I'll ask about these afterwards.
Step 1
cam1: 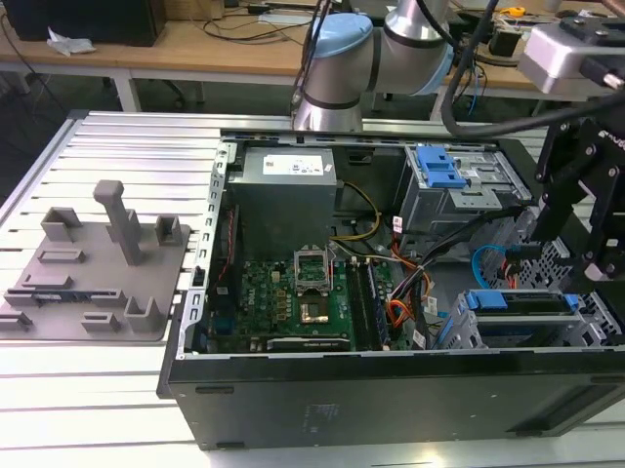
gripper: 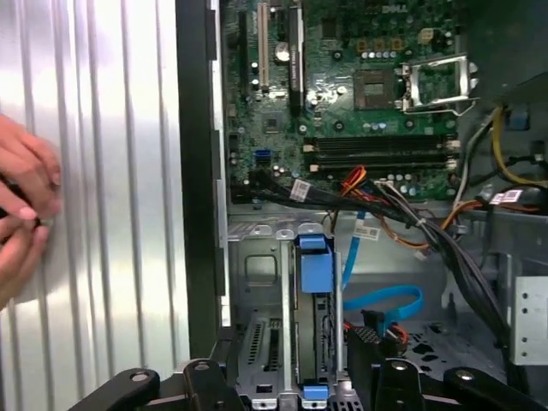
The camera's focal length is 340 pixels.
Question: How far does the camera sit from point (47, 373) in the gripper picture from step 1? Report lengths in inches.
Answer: 16.1 inches

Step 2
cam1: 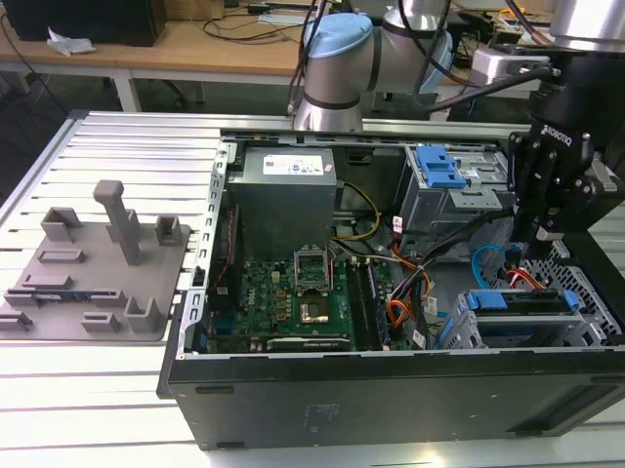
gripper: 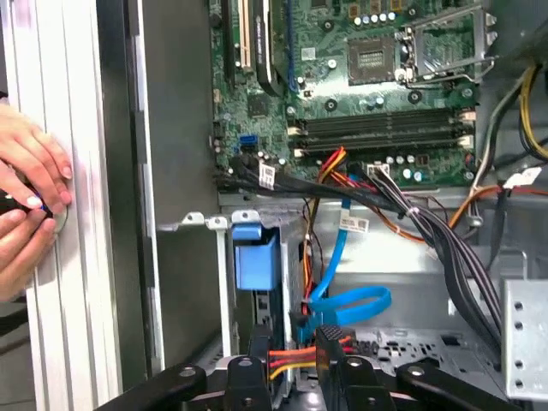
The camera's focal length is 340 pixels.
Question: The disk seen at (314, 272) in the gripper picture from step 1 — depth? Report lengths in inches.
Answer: 9.1 inches

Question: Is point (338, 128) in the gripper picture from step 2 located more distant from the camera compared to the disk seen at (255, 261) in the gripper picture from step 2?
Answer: yes

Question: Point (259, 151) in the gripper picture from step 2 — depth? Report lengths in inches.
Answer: 13.4 inches

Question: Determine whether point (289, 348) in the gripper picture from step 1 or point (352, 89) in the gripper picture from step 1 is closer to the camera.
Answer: point (289, 348) in the gripper picture from step 1

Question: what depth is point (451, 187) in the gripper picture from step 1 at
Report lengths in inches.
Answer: 14.2 inches

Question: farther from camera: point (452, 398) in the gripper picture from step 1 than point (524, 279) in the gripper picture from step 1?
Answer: no

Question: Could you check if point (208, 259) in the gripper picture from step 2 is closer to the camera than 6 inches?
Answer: no

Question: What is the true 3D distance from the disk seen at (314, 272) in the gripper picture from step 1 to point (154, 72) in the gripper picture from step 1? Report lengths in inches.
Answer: 11.8 inches

